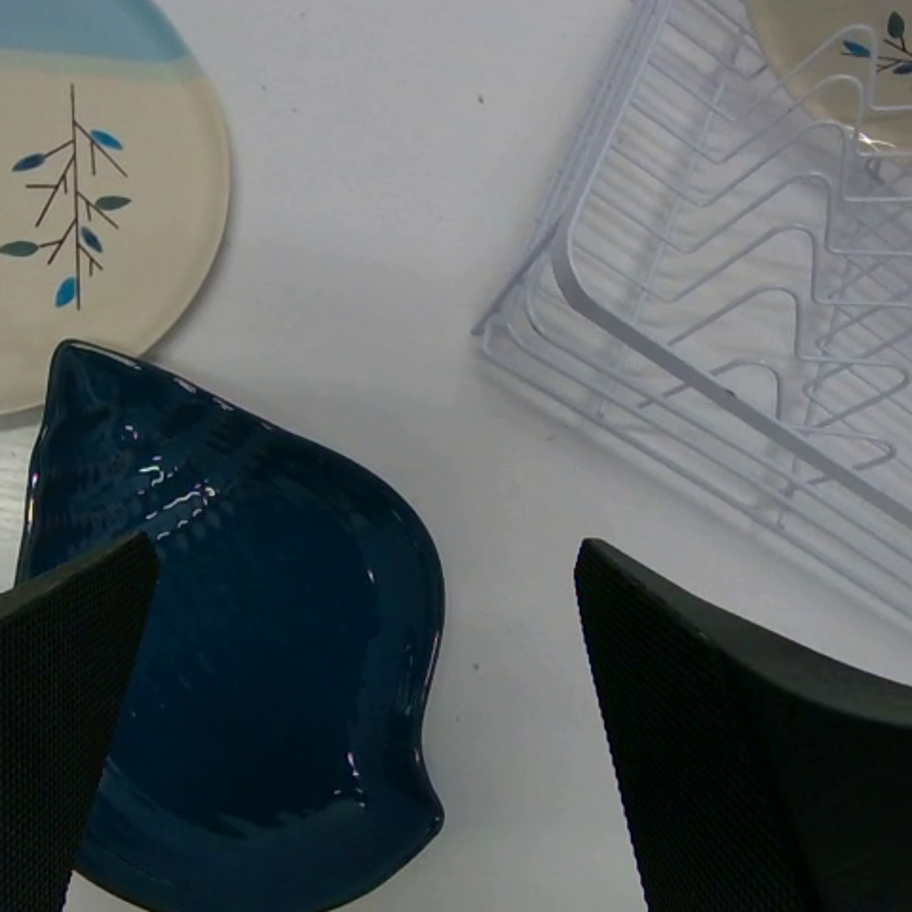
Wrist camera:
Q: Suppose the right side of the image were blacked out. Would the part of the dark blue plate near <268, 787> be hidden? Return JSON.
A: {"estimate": "no"}
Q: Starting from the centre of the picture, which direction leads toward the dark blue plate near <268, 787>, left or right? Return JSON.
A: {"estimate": "left"}
